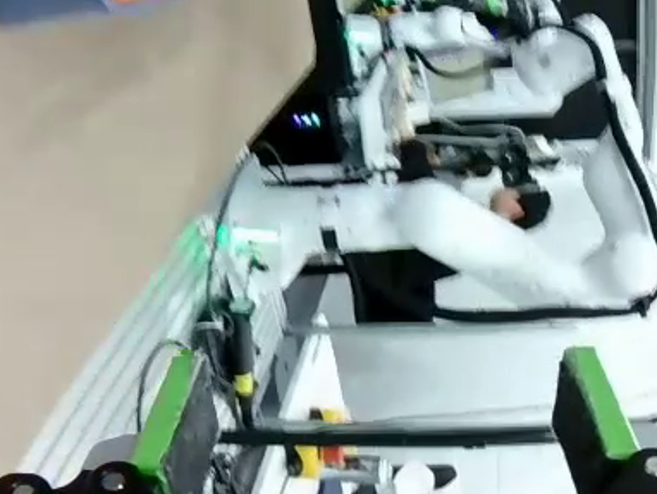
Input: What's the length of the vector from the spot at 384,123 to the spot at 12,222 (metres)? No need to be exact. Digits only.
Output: 2.06
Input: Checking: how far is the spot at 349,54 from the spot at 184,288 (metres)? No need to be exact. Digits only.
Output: 1.22
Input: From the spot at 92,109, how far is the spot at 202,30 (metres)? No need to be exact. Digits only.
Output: 0.23
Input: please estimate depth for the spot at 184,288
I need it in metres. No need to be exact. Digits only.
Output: 0.90
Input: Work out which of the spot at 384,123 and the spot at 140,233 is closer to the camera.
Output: spot at 140,233
